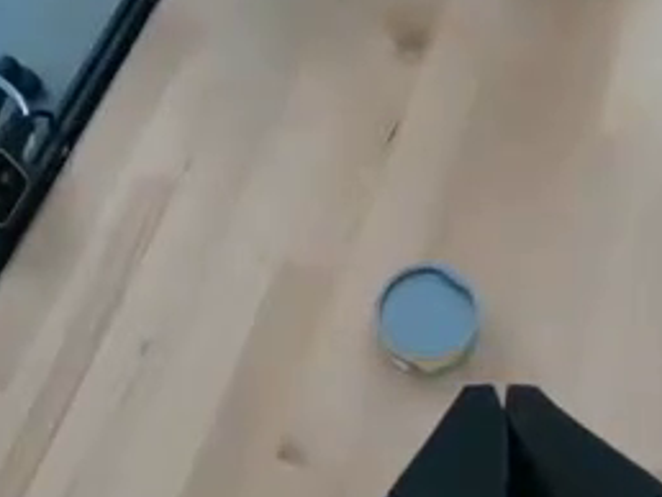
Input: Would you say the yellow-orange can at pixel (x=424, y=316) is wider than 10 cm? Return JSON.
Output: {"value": false}
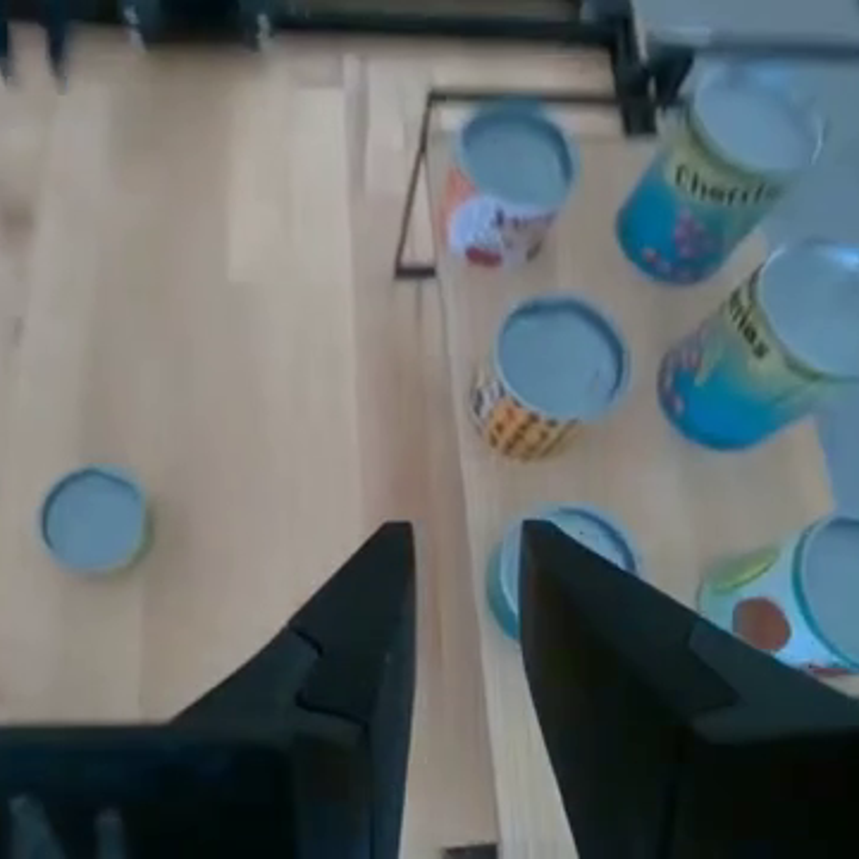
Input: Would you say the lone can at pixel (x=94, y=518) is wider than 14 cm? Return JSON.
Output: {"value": false}
